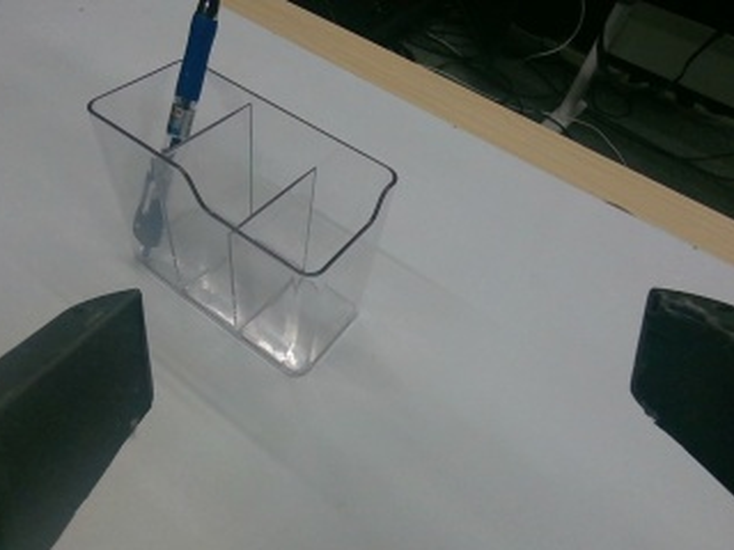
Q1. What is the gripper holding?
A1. Nothing

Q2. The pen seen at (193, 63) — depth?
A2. 9.0 inches, roughly.

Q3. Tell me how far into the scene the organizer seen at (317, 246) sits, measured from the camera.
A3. The depth is 10.2 inches.

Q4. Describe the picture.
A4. A blue pen stands in the end compartment of a clear plastic organizer on a white table, with two dark gripper fingers open at the sides and cables in the background.

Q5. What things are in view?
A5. Clear divided organizer, blue pen, white tabletop, cables, gripper fingers

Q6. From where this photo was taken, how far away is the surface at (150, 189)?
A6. Depth: 8.6 inches.

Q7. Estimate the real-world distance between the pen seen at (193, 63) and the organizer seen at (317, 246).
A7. Roughly 4.1 inches.

